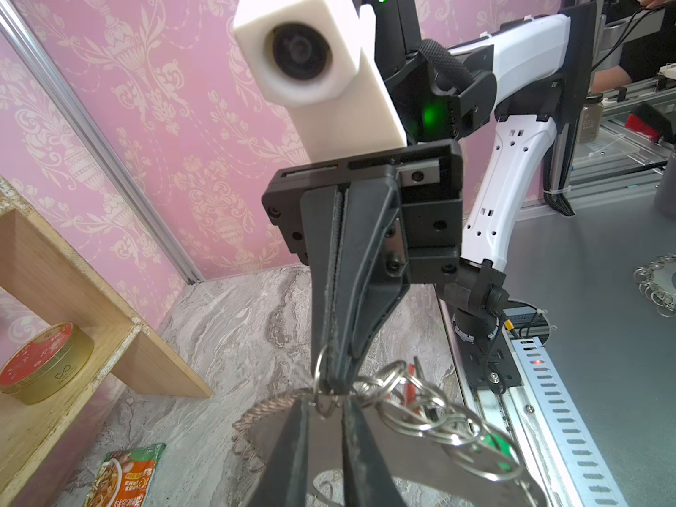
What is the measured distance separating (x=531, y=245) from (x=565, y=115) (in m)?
0.294

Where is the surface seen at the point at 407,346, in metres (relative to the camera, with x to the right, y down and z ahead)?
(0.123, 0.154, 0.516)

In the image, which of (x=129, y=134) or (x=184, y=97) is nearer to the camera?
(x=184, y=97)

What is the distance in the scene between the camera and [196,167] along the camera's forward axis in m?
0.706

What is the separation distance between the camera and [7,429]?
0.337 metres

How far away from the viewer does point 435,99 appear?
0.213m

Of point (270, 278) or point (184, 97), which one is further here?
point (270, 278)

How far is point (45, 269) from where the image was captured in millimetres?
368

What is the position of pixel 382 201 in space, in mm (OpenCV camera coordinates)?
(18, -21, 121)

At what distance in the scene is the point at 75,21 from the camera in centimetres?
53.3

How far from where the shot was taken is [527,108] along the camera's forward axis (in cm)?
37.7

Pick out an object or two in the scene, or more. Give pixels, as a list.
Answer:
- grey band (324, 443)

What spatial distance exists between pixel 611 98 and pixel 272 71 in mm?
1239

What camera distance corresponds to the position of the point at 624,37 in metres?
0.474

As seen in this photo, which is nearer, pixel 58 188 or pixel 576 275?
pixel 576 275

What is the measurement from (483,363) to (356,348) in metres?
0.405

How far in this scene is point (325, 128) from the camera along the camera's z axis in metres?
0.138

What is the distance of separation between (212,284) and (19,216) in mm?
537
